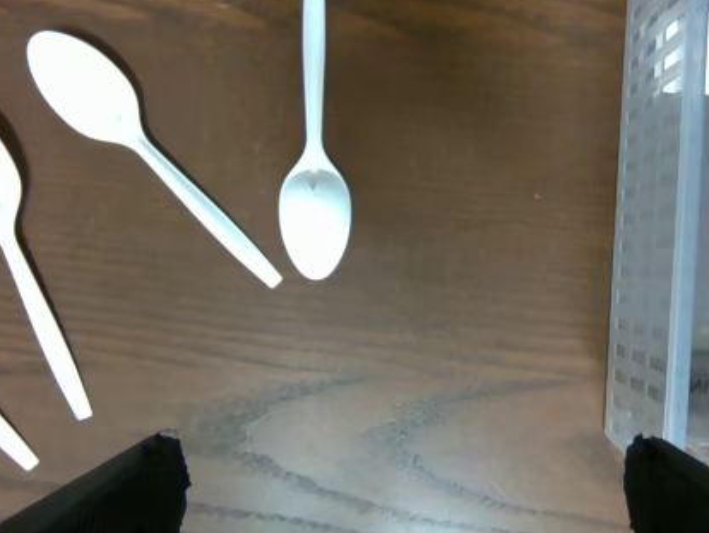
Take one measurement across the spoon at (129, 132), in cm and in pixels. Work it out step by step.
True size ~ 17.4 cm
Edge pixels: (33, 36), (278, 281)
Apparent size = sqrt((278 - 33)**2 + (281 - 36)**2) = 346 px
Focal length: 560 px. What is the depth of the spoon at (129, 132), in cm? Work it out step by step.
Depth = focal length * true size / apparent size = 560 * 17.4 / 346 = 28.2 cm
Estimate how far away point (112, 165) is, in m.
0.29
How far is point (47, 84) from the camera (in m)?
0.28
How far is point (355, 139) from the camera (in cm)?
29.5
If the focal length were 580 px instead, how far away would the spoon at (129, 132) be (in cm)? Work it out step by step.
Depth = focal length * true size / apparent size = 580 * 17.4 / 346 = 29.2 cm
